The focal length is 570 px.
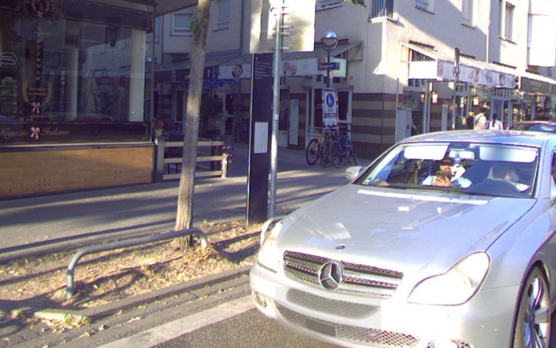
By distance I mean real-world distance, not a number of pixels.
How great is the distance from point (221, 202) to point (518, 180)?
5.15 m

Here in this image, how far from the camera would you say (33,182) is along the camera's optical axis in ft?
28.4

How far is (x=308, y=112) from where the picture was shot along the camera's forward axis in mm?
25142

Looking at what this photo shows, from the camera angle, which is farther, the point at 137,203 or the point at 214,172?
the point at 214,172

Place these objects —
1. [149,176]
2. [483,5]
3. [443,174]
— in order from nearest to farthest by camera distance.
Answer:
[443,174]
[149,176]
[483,5]

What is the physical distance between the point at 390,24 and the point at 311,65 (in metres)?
2.70

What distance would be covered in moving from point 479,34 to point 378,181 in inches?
787

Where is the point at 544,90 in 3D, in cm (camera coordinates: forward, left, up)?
(2805, -1287, 391)

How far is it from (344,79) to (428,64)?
273cm

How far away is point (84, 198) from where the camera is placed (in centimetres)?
876

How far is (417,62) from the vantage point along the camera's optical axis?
18.3 metres

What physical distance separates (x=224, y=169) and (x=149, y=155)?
6.80ft

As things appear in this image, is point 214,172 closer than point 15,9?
No

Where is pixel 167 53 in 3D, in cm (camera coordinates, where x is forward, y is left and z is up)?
(2966, 591, 613)

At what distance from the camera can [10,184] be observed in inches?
330

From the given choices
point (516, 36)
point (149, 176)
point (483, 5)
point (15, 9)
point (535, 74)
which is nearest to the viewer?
point (15, 9)

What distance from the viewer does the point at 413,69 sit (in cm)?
1838

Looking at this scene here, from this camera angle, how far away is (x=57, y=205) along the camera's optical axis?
8.09m

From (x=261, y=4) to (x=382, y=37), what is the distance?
36.0 feet

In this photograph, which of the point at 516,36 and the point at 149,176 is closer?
the point at 149,176

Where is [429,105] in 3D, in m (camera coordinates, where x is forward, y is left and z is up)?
(20.44, -5.38, 2.36)

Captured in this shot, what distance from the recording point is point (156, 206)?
8549 millimetres

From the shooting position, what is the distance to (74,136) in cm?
913
